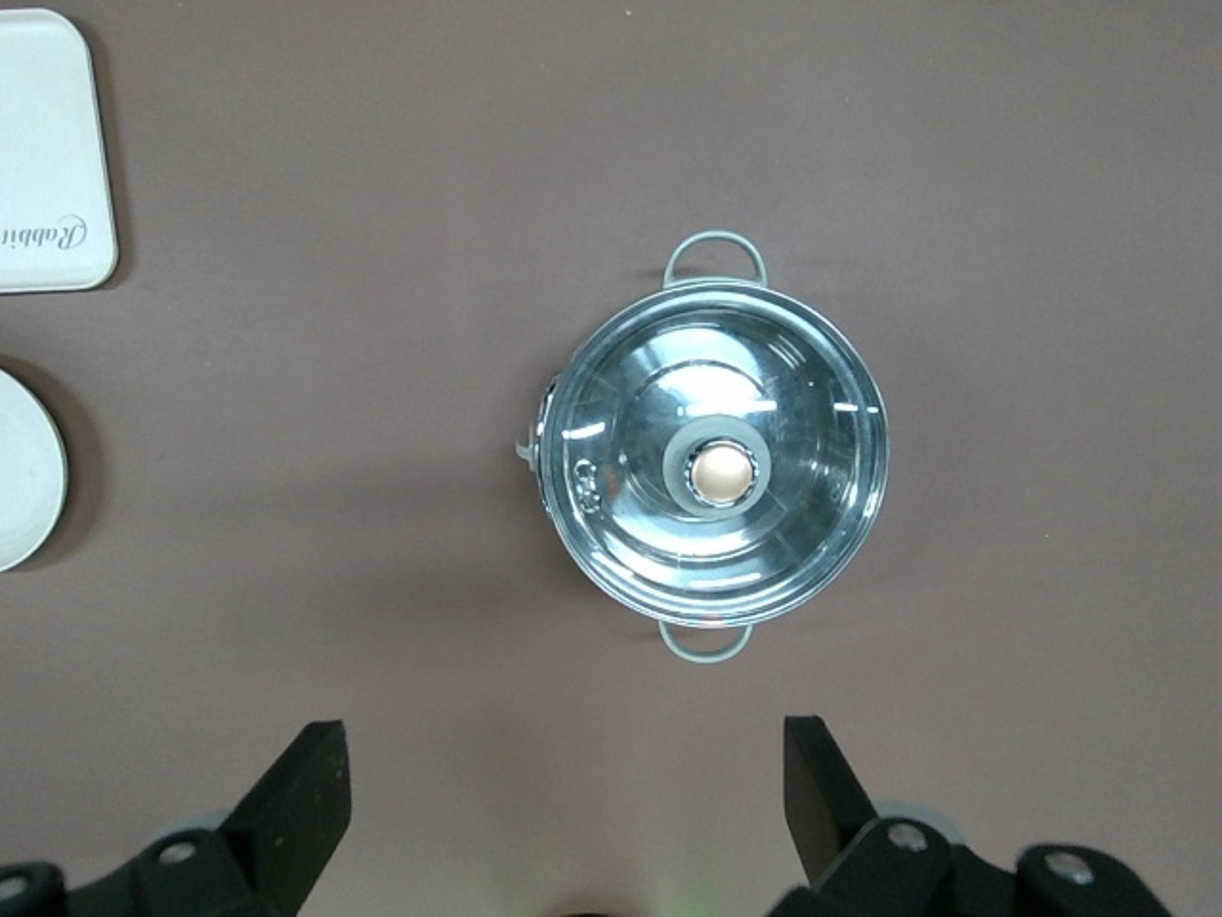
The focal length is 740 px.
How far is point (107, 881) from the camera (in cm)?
10.5
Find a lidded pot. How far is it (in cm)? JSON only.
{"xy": [711, 470], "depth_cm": 45.9}
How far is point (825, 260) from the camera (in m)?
0.62
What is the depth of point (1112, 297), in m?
0.62
